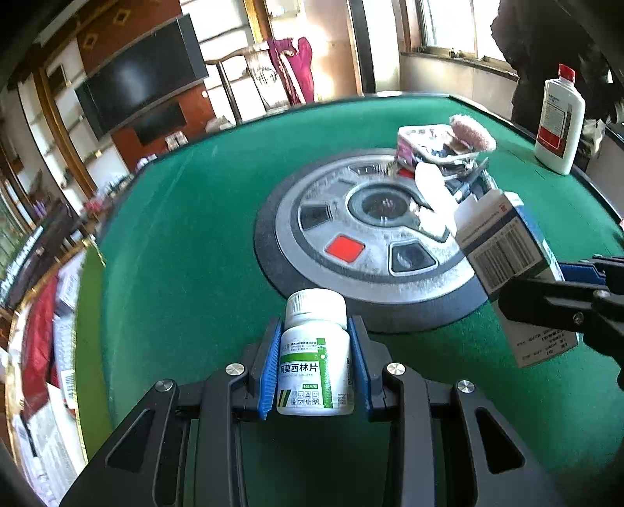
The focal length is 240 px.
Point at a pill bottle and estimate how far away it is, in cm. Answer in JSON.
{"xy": [315, 357], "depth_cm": 8.5}
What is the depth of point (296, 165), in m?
0.275
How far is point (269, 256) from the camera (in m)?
0.186
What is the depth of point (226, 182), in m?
0.283
